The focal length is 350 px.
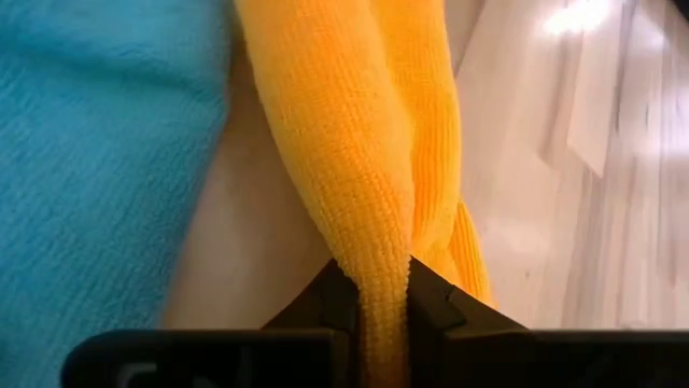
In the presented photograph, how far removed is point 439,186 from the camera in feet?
0.410

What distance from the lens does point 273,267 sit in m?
0.117

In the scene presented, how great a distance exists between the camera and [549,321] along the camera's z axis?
0.584ft

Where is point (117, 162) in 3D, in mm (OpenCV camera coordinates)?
(-57, -9, 89)

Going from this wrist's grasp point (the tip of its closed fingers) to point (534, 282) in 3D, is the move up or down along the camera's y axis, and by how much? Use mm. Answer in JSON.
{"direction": "down", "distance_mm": 26}

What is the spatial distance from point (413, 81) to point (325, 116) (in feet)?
0.175

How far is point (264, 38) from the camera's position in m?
0.099

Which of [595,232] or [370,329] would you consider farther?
[595,232]

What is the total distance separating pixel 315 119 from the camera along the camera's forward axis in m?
0.091

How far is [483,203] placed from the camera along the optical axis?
0.566ft

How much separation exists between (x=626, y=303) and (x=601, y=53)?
191mm

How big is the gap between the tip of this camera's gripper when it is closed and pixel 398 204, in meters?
0.028

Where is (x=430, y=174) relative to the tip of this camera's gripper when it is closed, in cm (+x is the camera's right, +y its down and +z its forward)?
(2.0, -2.6, 1.5)

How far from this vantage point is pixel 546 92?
22.2cm

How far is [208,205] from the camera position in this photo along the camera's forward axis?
0.110 m

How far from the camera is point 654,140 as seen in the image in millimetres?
287

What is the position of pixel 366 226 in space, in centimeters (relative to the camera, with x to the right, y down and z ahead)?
(0.6, 0.7, 8.2)

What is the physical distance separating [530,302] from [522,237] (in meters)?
0.032

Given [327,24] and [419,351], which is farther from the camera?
[327,24]

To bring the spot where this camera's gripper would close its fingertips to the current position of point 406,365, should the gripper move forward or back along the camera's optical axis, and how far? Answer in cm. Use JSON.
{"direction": "back", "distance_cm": 3.1}

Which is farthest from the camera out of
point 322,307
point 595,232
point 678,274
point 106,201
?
point 678,274

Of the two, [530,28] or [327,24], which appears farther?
[530,28]

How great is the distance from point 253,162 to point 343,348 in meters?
0.083

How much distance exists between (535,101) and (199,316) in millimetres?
217

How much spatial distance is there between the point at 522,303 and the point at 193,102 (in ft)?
0.556

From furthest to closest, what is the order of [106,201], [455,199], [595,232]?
[595,232], [455,199], [106,201]

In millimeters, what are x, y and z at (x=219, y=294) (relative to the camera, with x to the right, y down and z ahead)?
(-38, 30, 107)
